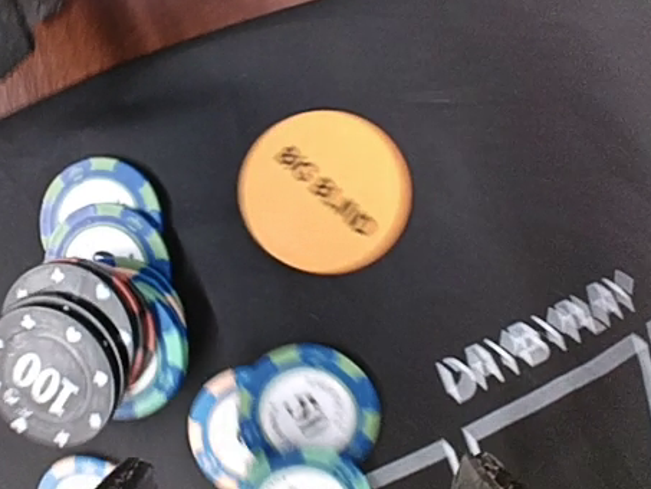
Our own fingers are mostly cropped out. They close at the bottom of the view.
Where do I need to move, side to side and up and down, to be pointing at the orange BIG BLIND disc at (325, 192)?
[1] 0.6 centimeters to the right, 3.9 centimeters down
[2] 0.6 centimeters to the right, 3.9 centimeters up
[2] 0.6 centimeters to the right, 3.9 centimeters up

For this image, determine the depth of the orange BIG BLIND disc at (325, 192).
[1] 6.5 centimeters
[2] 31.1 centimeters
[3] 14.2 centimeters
[3] 14.2 centimeters

